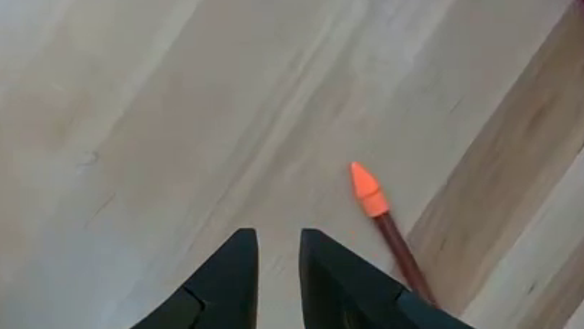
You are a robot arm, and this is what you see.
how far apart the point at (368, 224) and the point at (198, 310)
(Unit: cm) 15.5 centimeters
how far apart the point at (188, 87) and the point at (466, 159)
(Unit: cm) 12.8 centimeters
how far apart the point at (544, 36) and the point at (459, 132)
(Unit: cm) 5.7 centimeters
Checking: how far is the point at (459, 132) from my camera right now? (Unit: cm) 21.8 centimeters
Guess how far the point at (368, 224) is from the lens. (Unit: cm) 21.4 centimeters
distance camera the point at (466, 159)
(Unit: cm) 21.9 centimeters
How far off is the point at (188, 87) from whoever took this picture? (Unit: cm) 19.9 centimeters
